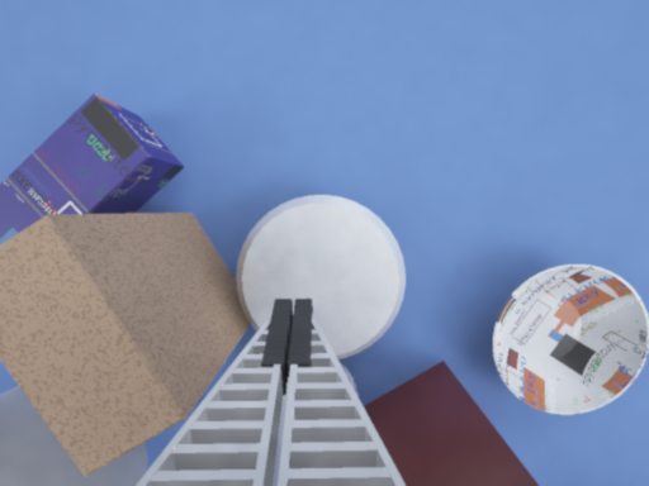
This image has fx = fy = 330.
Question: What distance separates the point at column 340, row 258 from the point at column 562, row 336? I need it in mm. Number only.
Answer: 145

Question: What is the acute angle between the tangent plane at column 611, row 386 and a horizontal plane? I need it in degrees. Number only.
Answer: 50

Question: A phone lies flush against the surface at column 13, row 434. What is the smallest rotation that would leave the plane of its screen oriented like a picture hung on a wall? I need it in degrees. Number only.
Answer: 1

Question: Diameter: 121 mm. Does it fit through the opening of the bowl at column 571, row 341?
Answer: No.

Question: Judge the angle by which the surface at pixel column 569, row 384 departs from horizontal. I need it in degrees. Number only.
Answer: 41

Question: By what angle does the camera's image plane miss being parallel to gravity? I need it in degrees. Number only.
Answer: 84

